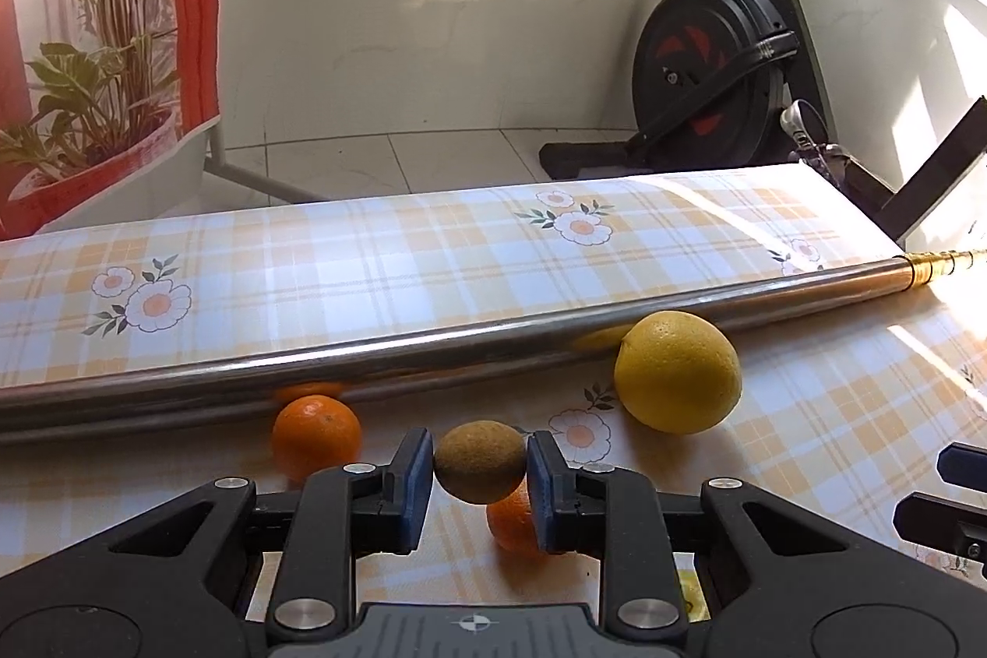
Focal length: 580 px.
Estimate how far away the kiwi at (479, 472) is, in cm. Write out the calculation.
Physical size ~ 2.1 cm
Endpoints: (479, 420), (479, 504)
Size in pixels = 504 - 420 = 84 px
Distance from the camera = focal length * physical size / size in pixels = 580 * 2.1 / 84 = 14.5 cm
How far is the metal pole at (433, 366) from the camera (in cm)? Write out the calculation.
Physical size ~ 2.6 cm
Endpoints: (428, 330), (436, 387)
Size in pixels = sqrt((436 - 428)**2 + (387 - 330)**2) = 58 px
Distance from the camera = focal length * physical size / size in pixels = 580 * 2.6 / 58 = 26.0 cm
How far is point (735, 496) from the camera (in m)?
0.089
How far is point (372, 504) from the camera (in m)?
0.101
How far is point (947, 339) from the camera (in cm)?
35.8
